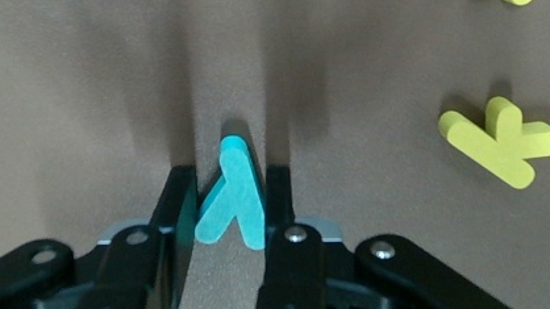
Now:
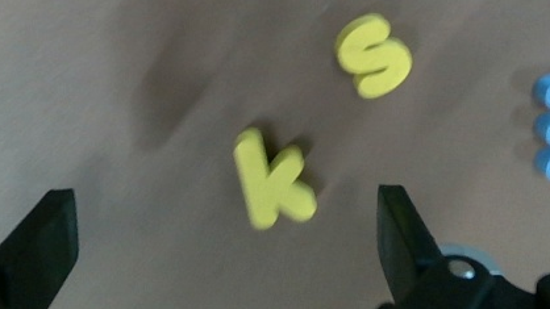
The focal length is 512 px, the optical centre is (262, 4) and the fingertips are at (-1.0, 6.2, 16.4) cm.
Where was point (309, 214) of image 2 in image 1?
out of view
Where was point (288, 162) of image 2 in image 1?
[504, 116]
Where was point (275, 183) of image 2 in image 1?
[507, 141]
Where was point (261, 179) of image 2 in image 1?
[491, 147]
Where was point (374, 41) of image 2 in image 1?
out of view
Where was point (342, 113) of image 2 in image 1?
[514, 33]
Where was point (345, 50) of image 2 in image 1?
out of view
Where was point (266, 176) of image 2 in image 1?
[494, 142]
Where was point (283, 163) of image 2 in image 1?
[499, 120]
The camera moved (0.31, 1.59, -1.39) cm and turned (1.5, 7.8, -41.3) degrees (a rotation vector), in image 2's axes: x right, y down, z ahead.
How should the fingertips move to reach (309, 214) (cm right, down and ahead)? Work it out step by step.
Same point in image 1: out of view, so can't triangulate
Depth ≈ 17.3 cm
Right of the camera = (x - centre x) * depth / focal length = (309 - 262) * 17.3 / 512 = 1.6 cm
Down from the camera = (y - centre y) * depth / focal length = (214 - 4) * 17.3 / 512 = 7.1 cm
Offset = (right, down, depth) - fingertips = (1.6, 7.1, 17.3) - (-1.0, 6.2, 16.4) = (2.6, 0.9, 0.9) cm
Between the fingers? maybe
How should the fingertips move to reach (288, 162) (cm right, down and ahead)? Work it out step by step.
Same point in image 1: (504, 116)
Lens distortion: small
Corrected for the turn = (504, 116) rotated by (-1.5, -7.8, 41.3) degrees = (299, 229)
Parallax in y = 229 - 162 = 67 px
Pixels from centre = 229 - 4 = 225 px
Depth = (focal length * move down - pixels from centre * move ahead) / parallax = (512 * 1.59 - 225 * (-1.39)) / 67 = (814.08 - (-312.75)) / 67 = 1126.83 / 67 = 16.8 cm
Right of the camera = (x - centre x) * depth / focal length = (288 - 262) * 16.8 / 512 = 0.9 cm
Down from the camera = (y - centre y) * depth / focal length = (162 - 4) * 16.8 / 512 = 5.2 cm
Offset = (right, down, depth) - fingertips = (0.9, 5.2, 16.8) - (-1.0, 6.2, 16.4) = (1.9, -1.0, 0.4) cm
Between the fingers? maybe
